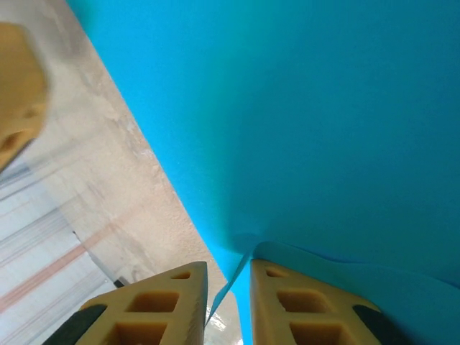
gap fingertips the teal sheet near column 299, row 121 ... 6.3 centimeters
